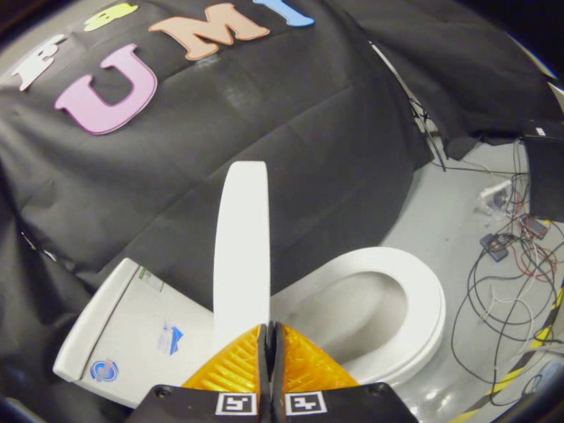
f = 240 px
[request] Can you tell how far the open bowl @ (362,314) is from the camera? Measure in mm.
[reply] 453
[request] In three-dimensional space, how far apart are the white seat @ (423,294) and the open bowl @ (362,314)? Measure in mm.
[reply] 219
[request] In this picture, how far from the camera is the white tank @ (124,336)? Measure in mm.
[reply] 255
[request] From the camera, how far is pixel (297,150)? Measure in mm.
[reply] 705
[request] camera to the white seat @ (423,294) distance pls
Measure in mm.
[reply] 275
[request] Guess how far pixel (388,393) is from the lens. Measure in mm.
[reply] 52
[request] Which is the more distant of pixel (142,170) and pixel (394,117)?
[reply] pixel (394,117)
